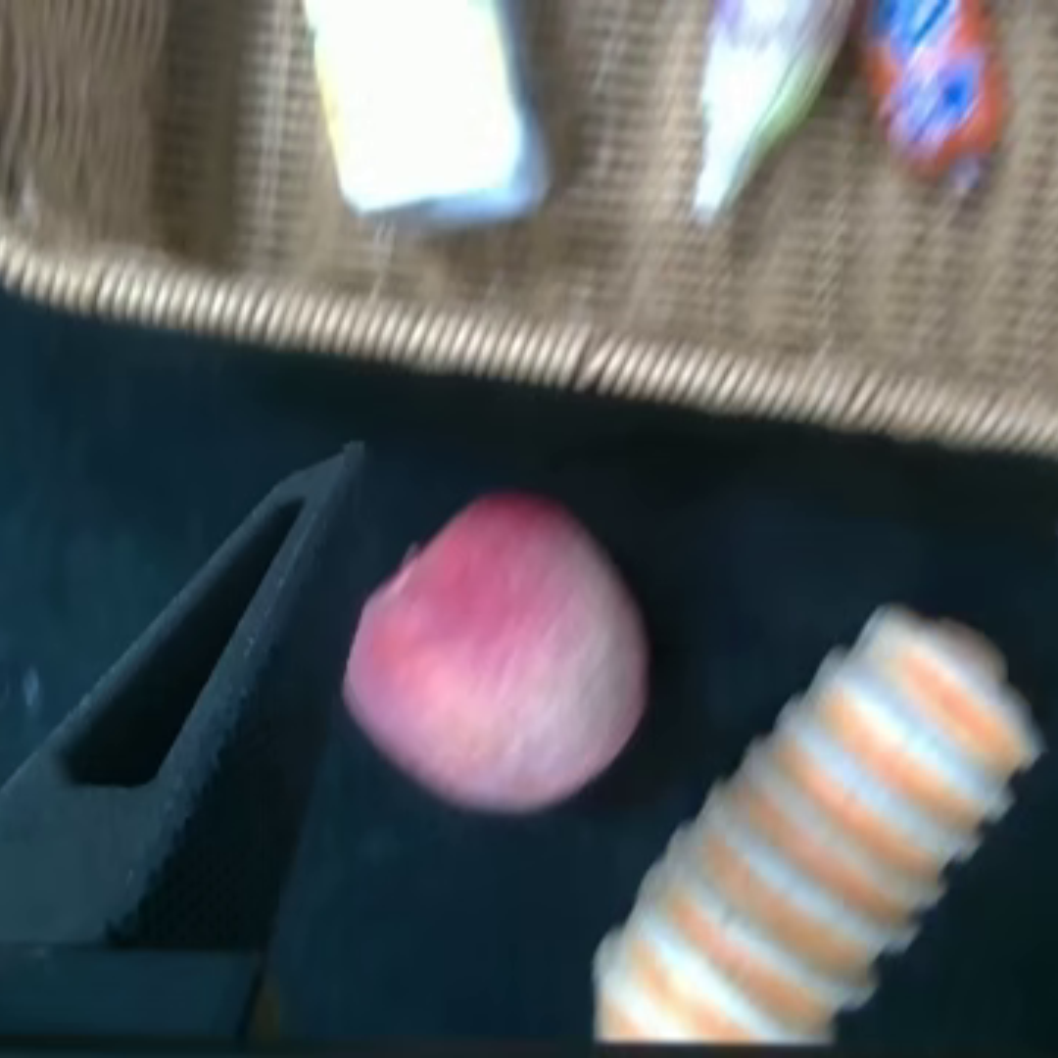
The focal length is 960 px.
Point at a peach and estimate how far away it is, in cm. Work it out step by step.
Pixel: (495, 680)
Edge pixels: (401, 768), (606, 562)
Apparent size = sqrt((606 - 401)**2 + (768 - 562)**2) = 291 px
Physical size ~ 6.7 cm
Distance from the camera = focal length * physical size / apparent size = 960 * 6.7 / 291 = 22.1 cm
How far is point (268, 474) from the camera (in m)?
0.26
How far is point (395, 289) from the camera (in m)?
0.25
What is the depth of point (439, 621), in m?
0.20
